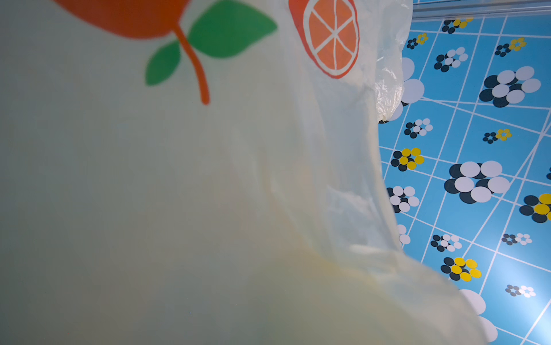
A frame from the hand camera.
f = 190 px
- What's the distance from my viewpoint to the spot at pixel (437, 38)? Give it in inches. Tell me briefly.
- I'd say 25 in.
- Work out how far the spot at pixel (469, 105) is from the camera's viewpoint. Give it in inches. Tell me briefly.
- The spot at pixel (469, 105) sits about 24 in away.
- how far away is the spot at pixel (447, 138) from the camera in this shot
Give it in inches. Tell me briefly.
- About 25 in.
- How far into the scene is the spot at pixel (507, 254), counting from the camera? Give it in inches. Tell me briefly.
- About 23 in from the camera.
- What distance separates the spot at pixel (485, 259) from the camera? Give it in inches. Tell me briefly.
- Depth: 24 in.
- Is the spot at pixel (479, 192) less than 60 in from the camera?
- Yes.
